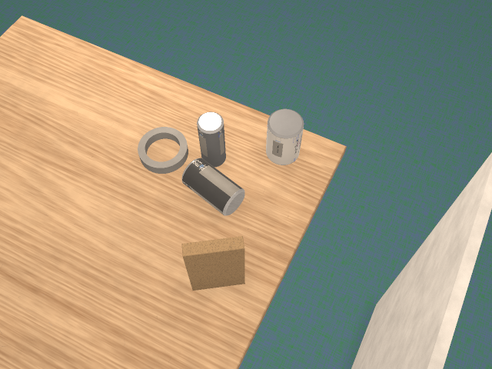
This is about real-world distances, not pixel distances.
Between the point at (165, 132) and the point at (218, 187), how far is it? around 0.207 meters
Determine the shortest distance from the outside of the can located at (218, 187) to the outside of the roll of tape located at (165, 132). around 0.039 meters
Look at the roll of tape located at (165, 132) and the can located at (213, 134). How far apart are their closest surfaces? around 0.031 meters
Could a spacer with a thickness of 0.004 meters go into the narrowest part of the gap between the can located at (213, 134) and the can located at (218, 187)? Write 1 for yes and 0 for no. 1
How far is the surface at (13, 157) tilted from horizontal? around 0 degrees
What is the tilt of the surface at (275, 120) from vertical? around 90 degrees
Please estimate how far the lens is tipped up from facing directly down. around 29 degrees
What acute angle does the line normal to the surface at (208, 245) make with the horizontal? around 90 degrees
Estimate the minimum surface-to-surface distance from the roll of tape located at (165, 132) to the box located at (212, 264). around 0.247 meters
